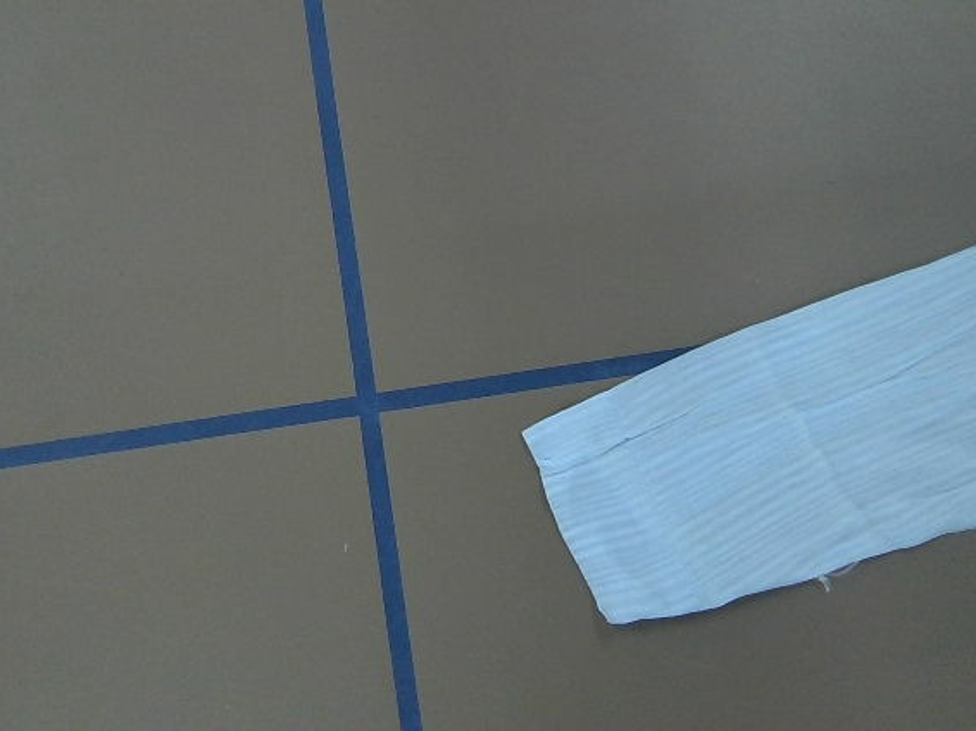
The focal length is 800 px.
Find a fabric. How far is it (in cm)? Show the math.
Pixel: (800, 447)
Endpoints: (745, 330), (831, 570)
Apparent size = sqrt((831 - 745)^2 + (570 - 330)^2) = 255 px
Physical size ≈ 12.1 cm
Distance = focal length * physical size / apparent size = 800 * 12.1 / 255 = 38.0 cm
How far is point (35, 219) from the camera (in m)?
0.414
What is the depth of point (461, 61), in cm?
43.0
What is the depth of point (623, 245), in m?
0.412
